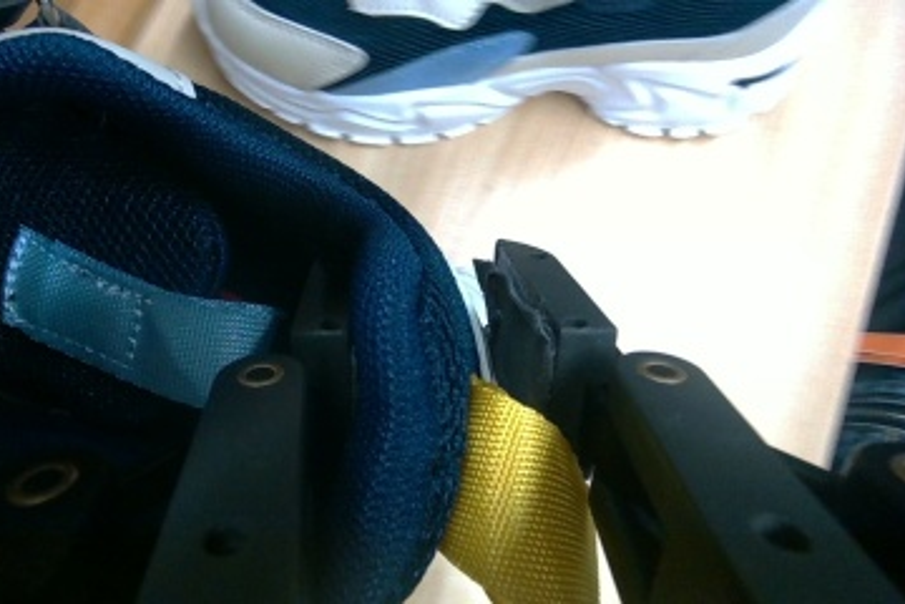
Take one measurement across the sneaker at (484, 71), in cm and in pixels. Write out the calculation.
Real span ≈ 20.3 cm
Edges: (224, 71), (793, 71)
Apparent span = 793 - 224 = 569 px
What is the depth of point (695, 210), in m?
0.214
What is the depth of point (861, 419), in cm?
25.2
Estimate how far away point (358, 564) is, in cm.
6.8
